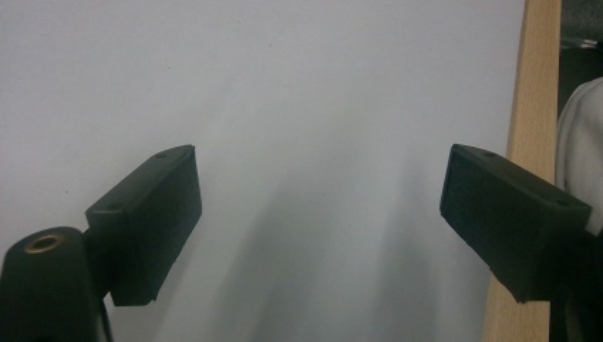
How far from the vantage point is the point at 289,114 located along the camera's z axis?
0.489ft

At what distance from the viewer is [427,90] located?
151 mm

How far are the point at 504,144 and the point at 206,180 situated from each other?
0.130 metres

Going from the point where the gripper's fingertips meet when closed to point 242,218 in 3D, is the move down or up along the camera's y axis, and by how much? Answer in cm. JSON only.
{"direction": "down", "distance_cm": 2.4}

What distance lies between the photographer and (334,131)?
0.142 meters

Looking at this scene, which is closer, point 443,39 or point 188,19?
point 443,39

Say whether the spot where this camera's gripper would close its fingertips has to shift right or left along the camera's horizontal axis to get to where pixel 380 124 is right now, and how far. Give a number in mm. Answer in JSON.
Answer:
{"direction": "right", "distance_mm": 32}

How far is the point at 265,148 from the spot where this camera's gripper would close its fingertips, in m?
0.039

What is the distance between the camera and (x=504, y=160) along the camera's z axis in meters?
0.085

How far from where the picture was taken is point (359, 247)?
115mm

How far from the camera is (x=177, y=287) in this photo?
0.367 feet

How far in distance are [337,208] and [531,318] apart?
73mm

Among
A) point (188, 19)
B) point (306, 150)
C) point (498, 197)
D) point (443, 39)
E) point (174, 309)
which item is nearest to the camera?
point (498, 197)

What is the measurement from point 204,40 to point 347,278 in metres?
0.154

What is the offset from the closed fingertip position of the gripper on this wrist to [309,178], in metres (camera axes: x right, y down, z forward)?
(-0.001, 0.008, 0.023)

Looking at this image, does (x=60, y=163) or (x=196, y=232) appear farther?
(x=60, y=163)

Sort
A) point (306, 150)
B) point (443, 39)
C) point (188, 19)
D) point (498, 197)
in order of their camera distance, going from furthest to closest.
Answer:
1. point (188, 19)
2. point (443, 39)
3. point (306, 150)
4. point (498, 197)

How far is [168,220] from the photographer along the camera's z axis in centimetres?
8.2

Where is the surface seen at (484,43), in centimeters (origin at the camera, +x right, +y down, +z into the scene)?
(9.9, -6.9, 16.6)

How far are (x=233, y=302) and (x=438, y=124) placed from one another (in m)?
0.115

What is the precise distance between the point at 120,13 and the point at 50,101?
76 millimetres

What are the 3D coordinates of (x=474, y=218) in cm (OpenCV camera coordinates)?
(4.8, 1.3, 8.5)

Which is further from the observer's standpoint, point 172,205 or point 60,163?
point 60,163

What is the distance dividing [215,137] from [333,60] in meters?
0.075

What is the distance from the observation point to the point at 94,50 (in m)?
0.182

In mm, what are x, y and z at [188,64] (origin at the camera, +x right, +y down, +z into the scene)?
(-63, -59, 171)

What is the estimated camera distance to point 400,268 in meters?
0.111
